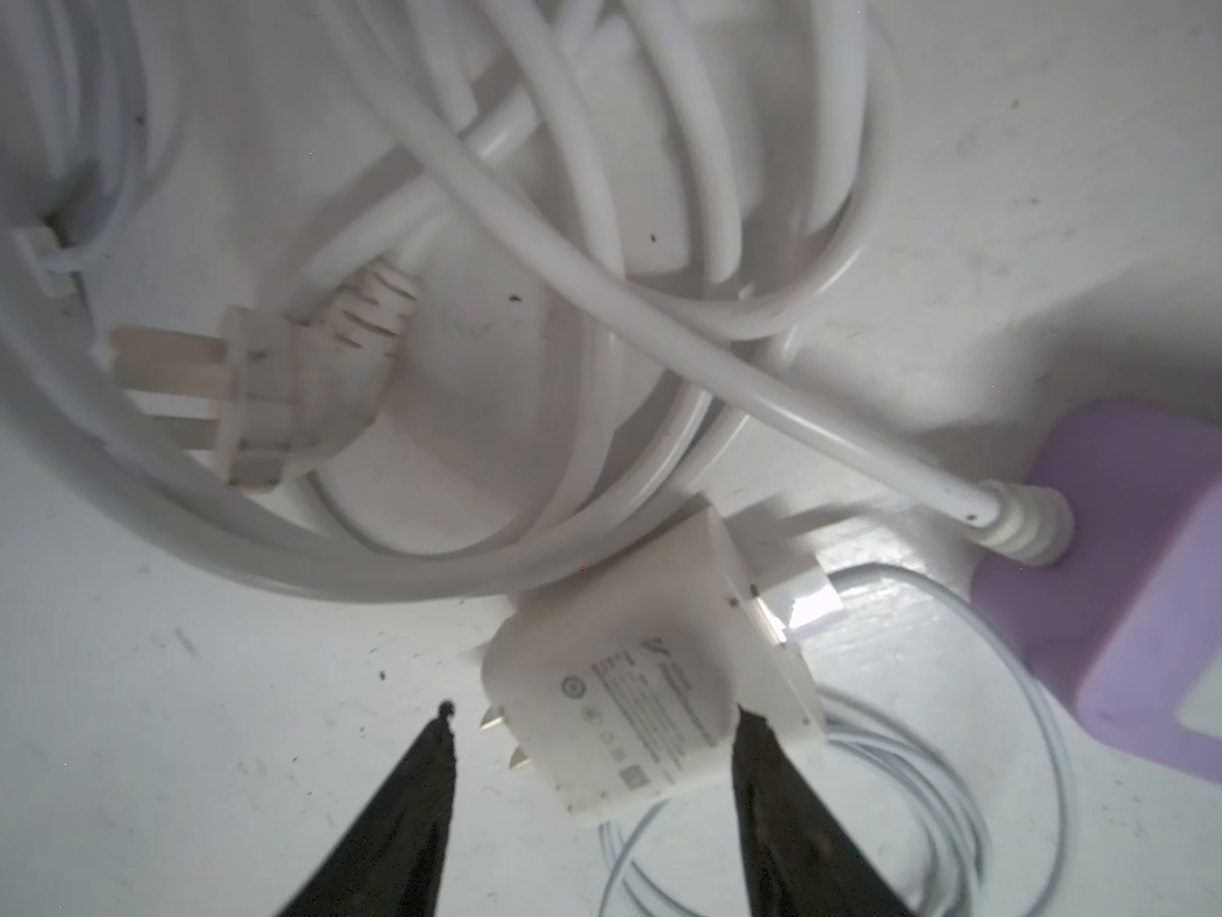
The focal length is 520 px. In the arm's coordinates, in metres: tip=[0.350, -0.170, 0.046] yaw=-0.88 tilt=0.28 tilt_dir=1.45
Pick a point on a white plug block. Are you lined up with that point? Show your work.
White plug block: at (624, 670)
Spot straight below the gripper: (595, 696)
Error right in the image ≈ 0.006 m
Error up in the image ≈ 0.007 m
Image right, in the arm's axes = (cos(yaw), sin(yaw)) = (cos(-0.88), sin(-0.88)) = (0.637, -0.771)
Image up, in the arm's axes = (-sin(yaw), cos(yaw)) = (0.771, 0.637)
Move = error right × image right + error up × image up = 0.006 × (0.637, -0.771) + 0.007 × (0.771, 0.637) = (0.009, 0.000) m
Goal = tip + move = (0.350, -0.170) + (0.009, 0.000) = (0.359, -0.170) m
Distance to move = √(0.009² + 0.000²) = 0.009 m
Lined up (within 0.02 m)? 0.009 < 0.02, so yes
